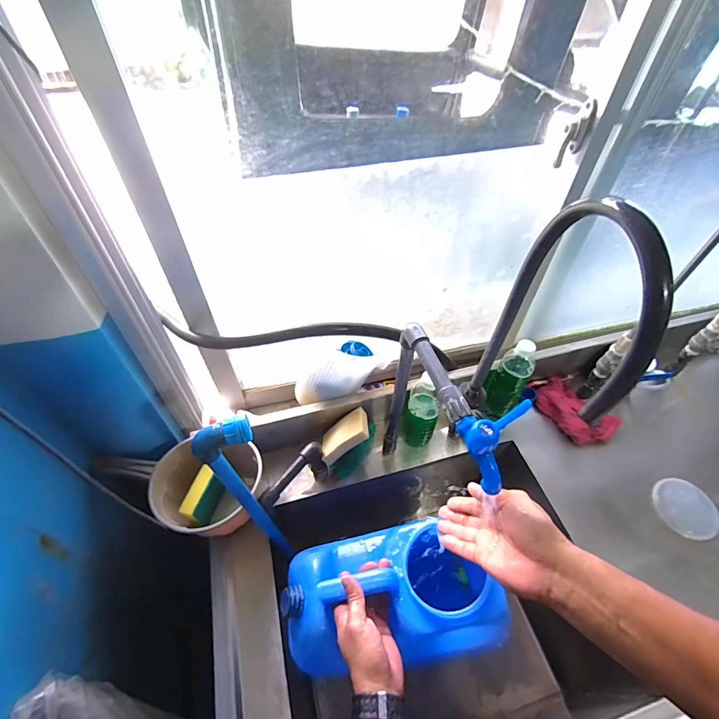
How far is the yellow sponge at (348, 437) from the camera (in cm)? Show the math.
Endpoints: (321, 453), (367, 418)
True size ≈ 10.9 cm
Apparent size = √((367 − 321)² + (453 − 418)²) = 58 px
Focal length ≈ 380 px
Depth = focal length × true size / apparent size = 380 × 10.9 / 58 = 71.4 cm
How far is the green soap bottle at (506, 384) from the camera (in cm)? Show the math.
Endpoints: (529, 339), (490, 418)
True size ≈ 17.7 cm
Apparent size = √((529 − 490)² + (418 − 339)²) = 88 px
Depth = focal length × true size / apparent size = 380 × 17.7 / 88 = 76.4 cm
